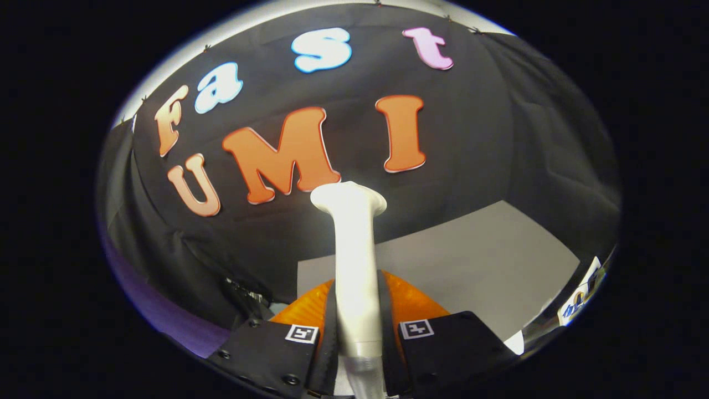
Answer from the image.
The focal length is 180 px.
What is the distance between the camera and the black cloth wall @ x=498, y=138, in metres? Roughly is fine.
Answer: ~0.57 m
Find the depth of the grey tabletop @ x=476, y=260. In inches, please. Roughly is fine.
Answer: ~11 in
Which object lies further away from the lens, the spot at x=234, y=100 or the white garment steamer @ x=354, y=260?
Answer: the spot at x=234, y=100
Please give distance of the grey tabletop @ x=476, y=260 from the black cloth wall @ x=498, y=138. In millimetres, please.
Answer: ~677 mm
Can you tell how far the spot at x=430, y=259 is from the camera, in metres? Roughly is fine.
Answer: ~0.30 m
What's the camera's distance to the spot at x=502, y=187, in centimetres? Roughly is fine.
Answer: ~73 cm
